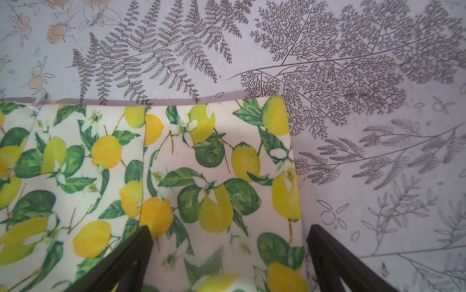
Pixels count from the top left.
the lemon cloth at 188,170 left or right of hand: Left.
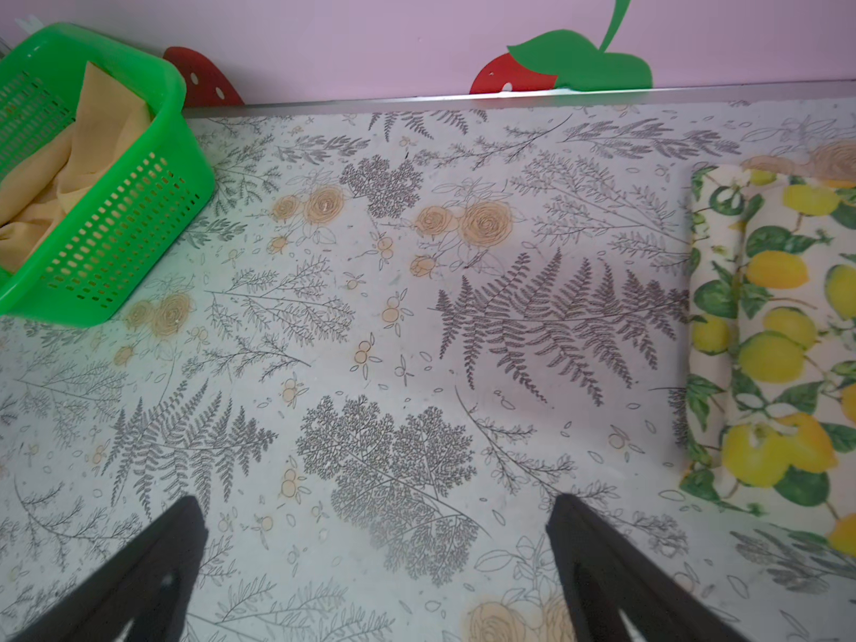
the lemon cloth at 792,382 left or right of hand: Right.
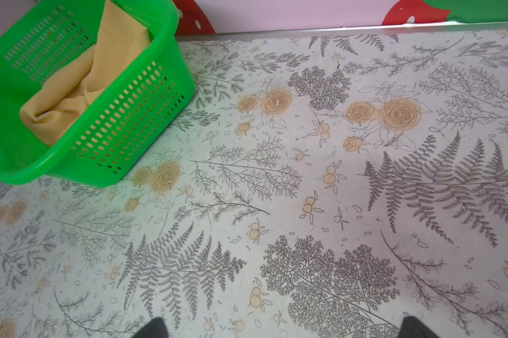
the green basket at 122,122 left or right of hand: Left.
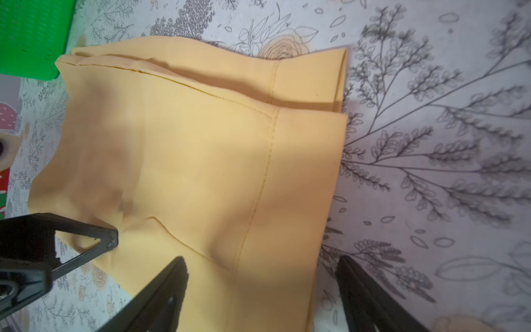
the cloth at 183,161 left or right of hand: Left.
